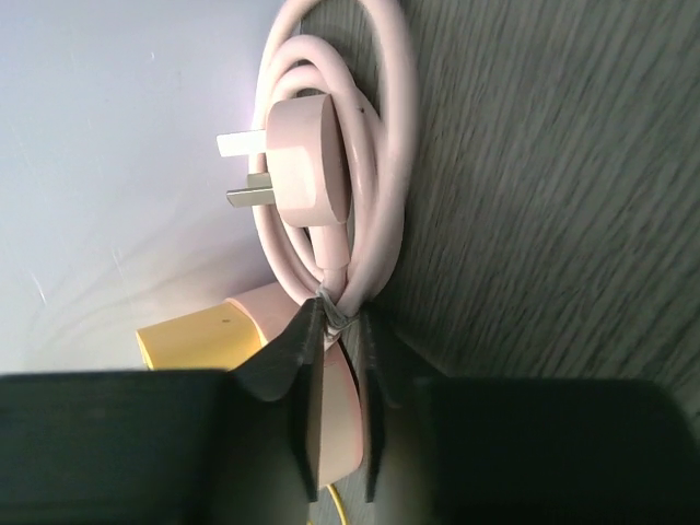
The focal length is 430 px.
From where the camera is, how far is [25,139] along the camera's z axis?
12.9cm

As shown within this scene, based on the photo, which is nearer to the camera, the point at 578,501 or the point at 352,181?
the point at 578,501

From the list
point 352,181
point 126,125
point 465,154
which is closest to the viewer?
point 465,154

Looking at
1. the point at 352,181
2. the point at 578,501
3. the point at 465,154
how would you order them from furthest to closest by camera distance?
the point at 352,181, the point at 465,154, the point at 578,501

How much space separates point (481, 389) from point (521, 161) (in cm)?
6.5

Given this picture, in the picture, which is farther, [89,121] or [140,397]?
[89,121]

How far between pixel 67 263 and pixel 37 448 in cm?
15.2

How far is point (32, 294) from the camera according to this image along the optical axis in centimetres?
15.7

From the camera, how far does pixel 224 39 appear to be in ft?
0.48

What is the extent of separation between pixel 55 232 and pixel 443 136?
0.14m

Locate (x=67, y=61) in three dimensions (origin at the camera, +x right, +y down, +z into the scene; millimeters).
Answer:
(-84, -59, 125)

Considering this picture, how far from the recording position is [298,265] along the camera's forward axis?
169 mm

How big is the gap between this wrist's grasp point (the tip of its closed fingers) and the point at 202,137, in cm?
8.5

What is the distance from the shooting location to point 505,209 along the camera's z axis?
0.09 m

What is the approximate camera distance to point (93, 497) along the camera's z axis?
1.14 inches

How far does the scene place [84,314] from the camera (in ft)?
0.57

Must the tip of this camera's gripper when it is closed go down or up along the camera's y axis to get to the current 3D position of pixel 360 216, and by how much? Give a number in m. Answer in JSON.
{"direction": "up", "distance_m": 0.031}

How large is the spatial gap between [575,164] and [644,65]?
18 mm

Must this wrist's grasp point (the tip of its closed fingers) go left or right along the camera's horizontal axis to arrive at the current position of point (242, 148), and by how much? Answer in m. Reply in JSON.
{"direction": "left", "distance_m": 0.033}

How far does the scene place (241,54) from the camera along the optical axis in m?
0.15

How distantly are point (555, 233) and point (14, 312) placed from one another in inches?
7.15

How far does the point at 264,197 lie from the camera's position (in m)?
0.14

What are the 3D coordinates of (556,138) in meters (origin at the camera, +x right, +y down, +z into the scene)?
(0.038, -0.023, 0.079)

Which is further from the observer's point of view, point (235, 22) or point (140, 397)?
point (235, 22)

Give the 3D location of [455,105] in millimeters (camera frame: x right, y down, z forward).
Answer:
(24, -36, 97)

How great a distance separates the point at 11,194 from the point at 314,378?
0.12 metres

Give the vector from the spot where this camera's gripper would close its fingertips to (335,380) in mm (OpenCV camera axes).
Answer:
(-3, 27, 14)
